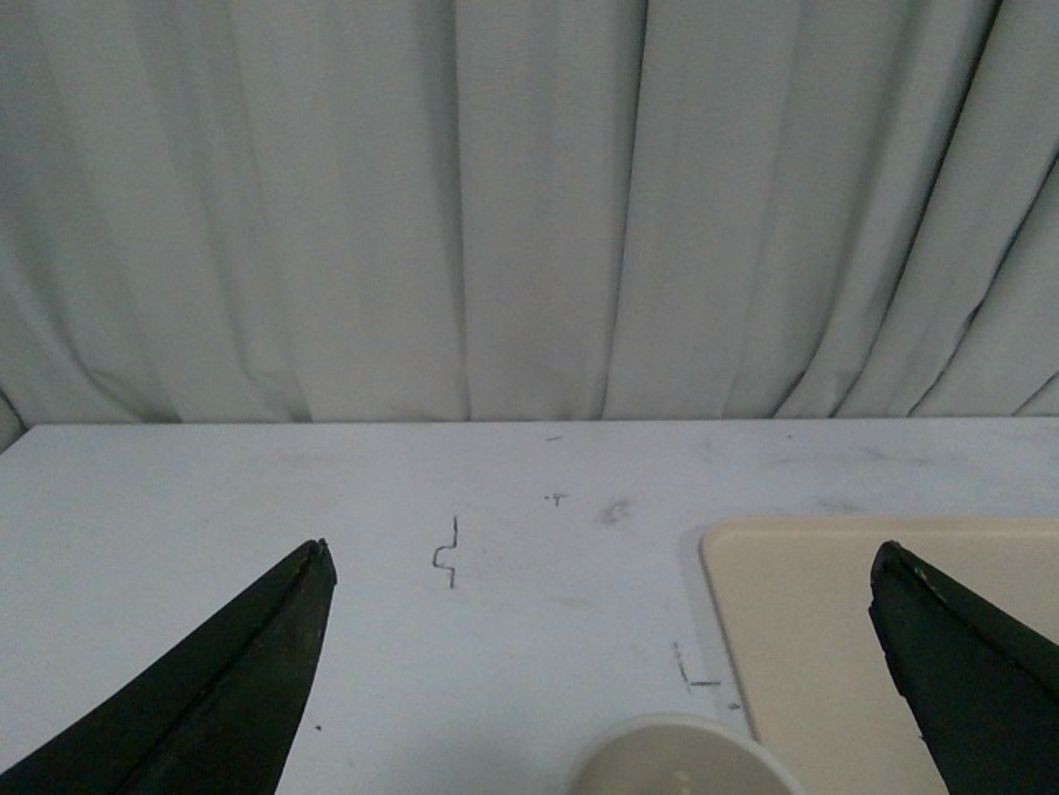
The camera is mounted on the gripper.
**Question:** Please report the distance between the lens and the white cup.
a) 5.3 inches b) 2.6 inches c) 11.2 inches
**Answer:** c

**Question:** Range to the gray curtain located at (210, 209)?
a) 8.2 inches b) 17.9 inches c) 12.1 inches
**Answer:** b

